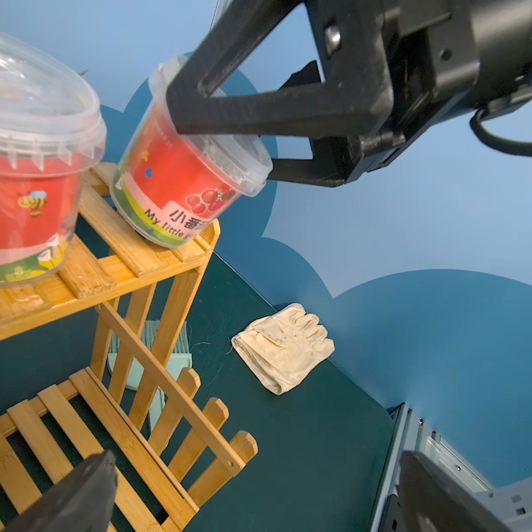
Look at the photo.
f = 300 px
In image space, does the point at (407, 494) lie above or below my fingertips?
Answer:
In the 2D image, the point at (407, 494) is below the fingertips.
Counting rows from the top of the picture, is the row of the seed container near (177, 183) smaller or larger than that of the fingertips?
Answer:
The row number is smaller for the seed container near (177, 183).
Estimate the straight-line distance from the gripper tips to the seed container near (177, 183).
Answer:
Looks like 4.4 inches.
